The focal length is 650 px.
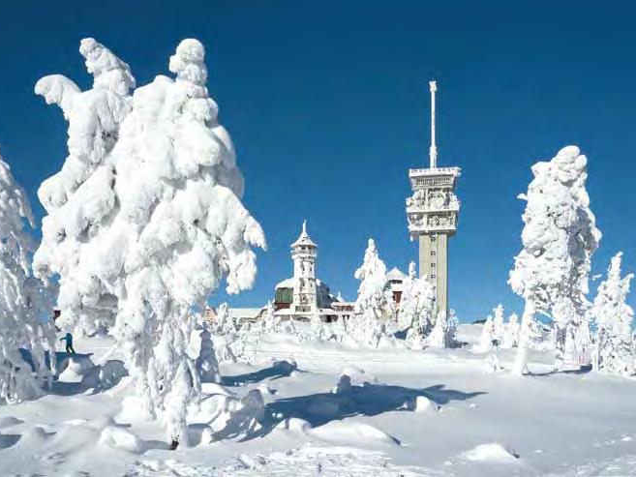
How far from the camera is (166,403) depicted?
13.2 m

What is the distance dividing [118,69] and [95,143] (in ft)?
7.83

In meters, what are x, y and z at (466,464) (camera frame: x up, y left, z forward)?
(-4.52, -2.95, 13.01)

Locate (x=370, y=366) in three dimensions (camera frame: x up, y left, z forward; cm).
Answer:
(-680, -278, 3476)

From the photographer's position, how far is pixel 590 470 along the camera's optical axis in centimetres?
1287

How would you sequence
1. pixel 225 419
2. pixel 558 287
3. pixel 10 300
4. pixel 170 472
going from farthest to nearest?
pixel 558 287 > pixel 10 300 > pixel 225 419 > pixel 170 472

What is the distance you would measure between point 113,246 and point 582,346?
1152 inches

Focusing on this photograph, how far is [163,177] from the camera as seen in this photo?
48.1 feet

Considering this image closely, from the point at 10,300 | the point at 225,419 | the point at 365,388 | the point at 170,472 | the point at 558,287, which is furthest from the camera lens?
the point at 558,287

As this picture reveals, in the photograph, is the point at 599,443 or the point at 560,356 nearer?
the point at 599,443

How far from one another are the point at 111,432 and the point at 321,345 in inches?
1238

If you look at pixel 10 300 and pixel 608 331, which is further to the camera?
pixel 608 331

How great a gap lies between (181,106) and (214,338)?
18.6 m

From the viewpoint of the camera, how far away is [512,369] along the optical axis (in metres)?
29.7

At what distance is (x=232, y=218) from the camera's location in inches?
564

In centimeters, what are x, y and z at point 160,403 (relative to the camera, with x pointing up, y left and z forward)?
(-369, 352, 1461)

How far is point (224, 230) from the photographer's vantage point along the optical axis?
14400mm

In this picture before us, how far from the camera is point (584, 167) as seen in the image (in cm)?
3401

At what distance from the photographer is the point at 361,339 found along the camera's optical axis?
156ft

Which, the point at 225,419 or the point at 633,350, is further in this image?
the point at 633,350

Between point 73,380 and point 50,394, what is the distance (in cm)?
318

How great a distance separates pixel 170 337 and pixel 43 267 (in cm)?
513

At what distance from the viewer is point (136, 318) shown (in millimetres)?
14455
